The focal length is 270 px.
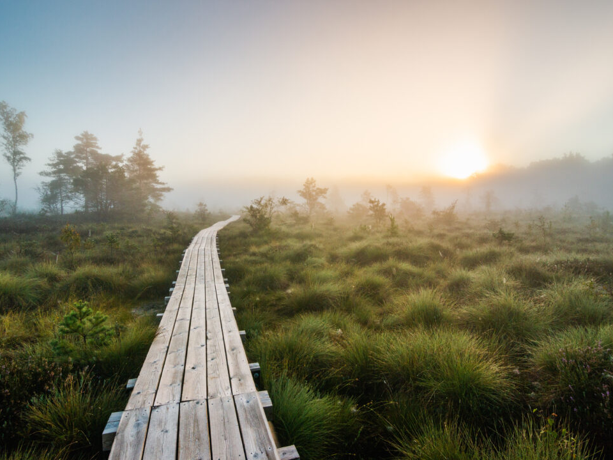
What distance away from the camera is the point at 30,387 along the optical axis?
3115mm

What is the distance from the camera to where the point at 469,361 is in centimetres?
319

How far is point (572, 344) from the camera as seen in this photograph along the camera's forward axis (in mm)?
3455

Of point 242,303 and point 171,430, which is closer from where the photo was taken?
point 171,430

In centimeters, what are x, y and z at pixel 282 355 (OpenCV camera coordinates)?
(-35, 189, 404)

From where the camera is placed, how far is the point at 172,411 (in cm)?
274

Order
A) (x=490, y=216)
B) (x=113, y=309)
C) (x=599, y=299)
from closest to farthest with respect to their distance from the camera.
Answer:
(x=599, y=299) < (x=113, y=309) < (x=490, y=216)

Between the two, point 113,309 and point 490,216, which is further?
point 490,216

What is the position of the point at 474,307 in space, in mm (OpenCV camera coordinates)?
(3303, 1532, 5205)

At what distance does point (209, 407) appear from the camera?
110 inches

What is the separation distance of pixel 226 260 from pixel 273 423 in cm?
851

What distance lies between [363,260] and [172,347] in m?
8.11

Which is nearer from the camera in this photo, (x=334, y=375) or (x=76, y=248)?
(x=334, y=375)

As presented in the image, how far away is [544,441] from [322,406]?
197 centimetres

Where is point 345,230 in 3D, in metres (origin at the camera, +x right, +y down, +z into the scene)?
(3.07, 0.10, 21.05)

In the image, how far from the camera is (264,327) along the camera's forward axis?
5.45m

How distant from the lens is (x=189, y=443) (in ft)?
7.66

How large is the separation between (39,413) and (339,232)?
1850cm

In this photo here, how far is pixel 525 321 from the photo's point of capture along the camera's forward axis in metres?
4.49

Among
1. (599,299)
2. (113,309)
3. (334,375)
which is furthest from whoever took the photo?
(113,309)

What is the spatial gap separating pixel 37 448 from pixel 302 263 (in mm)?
8333

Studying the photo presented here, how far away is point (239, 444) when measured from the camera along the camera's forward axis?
2331 millimetres

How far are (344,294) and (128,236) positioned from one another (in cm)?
1657
